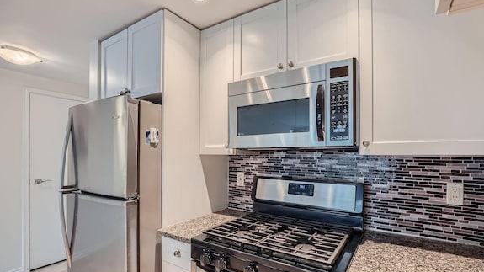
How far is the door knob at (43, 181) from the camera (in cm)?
287.3
